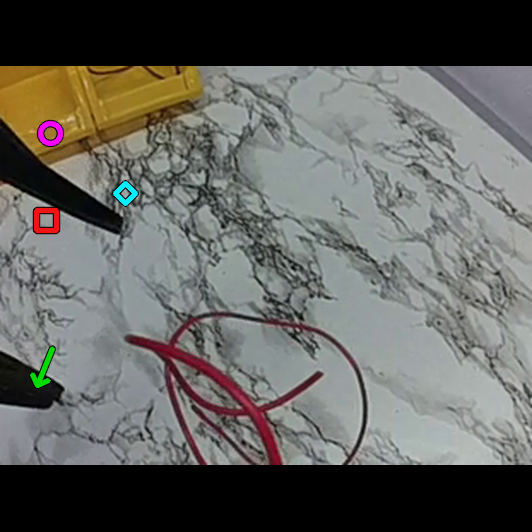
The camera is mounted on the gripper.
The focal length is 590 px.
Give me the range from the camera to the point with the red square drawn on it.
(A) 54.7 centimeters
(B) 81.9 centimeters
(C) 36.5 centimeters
(A) 54.7 centimeters
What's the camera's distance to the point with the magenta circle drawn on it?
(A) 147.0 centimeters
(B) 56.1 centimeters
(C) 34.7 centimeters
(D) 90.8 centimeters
(B) 56.1 centimeters
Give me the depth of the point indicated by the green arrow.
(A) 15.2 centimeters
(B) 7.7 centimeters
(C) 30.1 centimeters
(A) 15.2 centimeters
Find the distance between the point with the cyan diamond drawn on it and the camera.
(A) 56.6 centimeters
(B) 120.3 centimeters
(A) 56.6 centimeters
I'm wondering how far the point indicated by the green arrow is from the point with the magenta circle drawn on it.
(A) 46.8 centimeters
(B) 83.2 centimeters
(A) 46.8 centimeters
